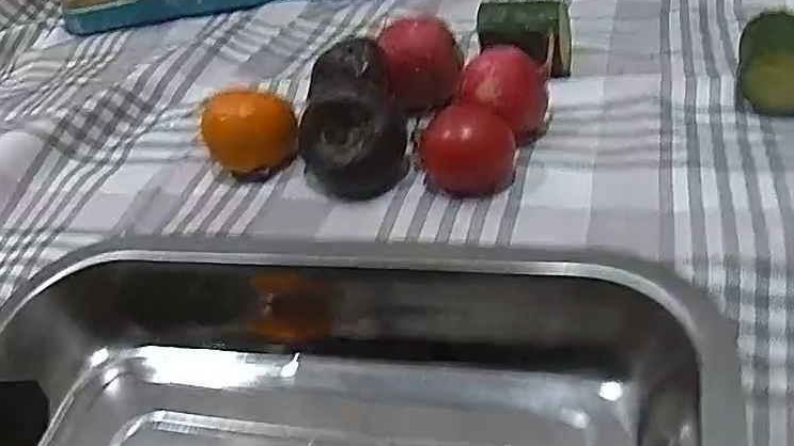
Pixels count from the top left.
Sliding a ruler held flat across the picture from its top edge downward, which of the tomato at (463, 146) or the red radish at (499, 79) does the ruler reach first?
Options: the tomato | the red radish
the red radish
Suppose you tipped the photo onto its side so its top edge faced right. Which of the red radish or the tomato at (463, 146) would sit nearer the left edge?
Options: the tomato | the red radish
the tomato
